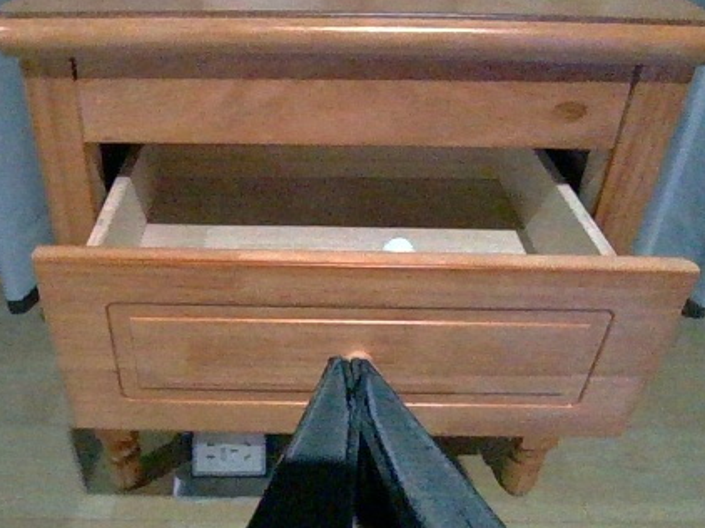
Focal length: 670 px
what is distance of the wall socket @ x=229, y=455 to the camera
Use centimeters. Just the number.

69.3

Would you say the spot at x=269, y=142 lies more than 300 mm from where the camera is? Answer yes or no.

Yes

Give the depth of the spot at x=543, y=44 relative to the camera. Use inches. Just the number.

16.7

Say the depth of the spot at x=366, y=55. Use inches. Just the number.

16.6

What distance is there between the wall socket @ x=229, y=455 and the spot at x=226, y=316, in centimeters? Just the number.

36.2

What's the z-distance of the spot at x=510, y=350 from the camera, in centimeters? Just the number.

41.0

